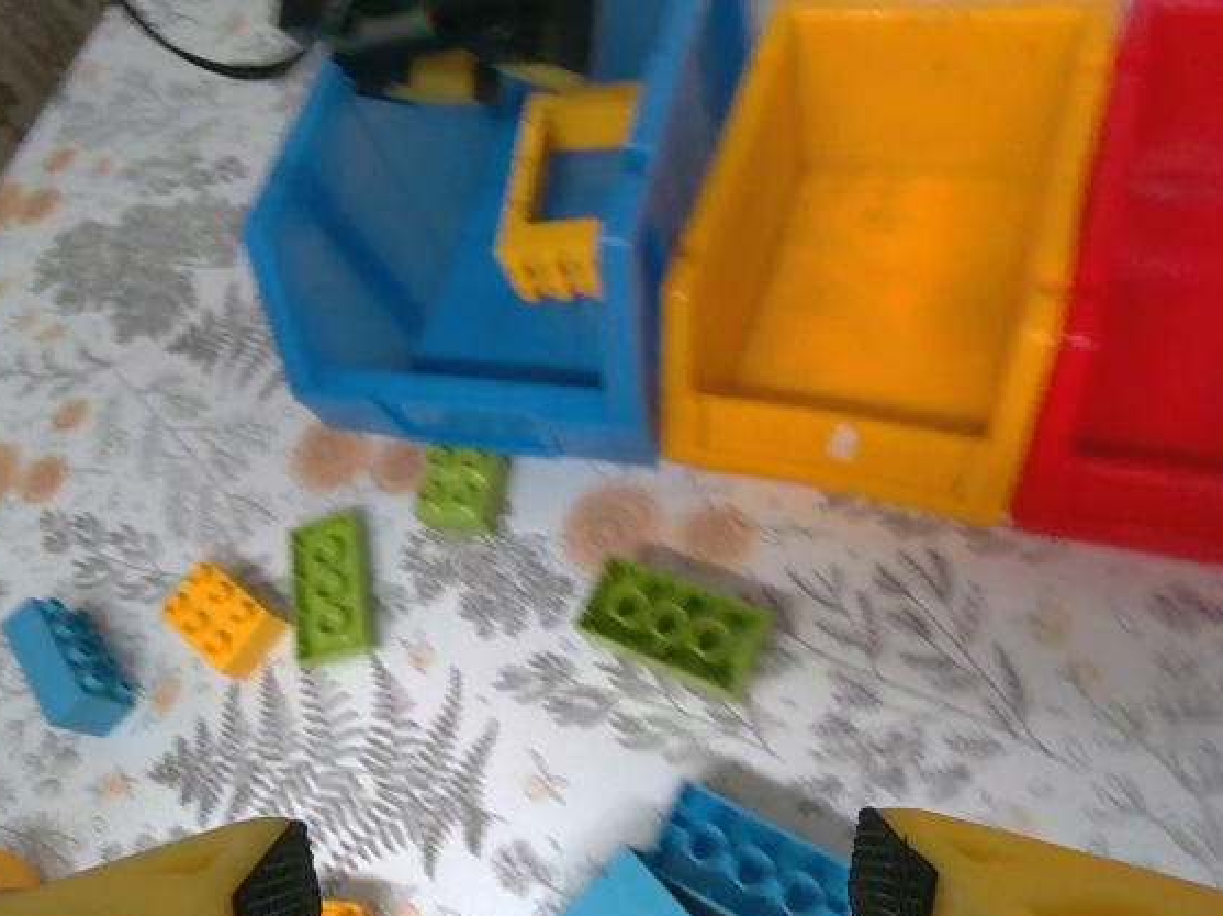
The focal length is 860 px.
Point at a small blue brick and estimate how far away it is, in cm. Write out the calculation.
Position in the image: (80, 690)
Edges: (29, 599), (106, 732)
Size in the image = sqrt((106 - 29)**2 + (732 - 599)**2) = 154 px
Physical size ~ 6.9 cm
Depth = focal length * physical size / size in the image = 860 * 6.9 / 154 = 38.5 cm
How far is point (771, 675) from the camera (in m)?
0.309
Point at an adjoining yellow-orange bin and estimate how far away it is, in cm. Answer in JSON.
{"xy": [870, 273], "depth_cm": 35.8}
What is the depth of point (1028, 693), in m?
0.283
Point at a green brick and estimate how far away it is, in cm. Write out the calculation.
Position in the image: (701, 635)
Edges: (594, 589), (753, 657)
Size in the image = sqrt((753 - 594)**2 + (657 - 589)**2) = 173 px
Physical size ~ 6.4 cm
Depth = focal length * physical size / size in the image = 860 * 6.4 / 173 = 31.8 cm
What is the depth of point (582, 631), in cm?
31.3
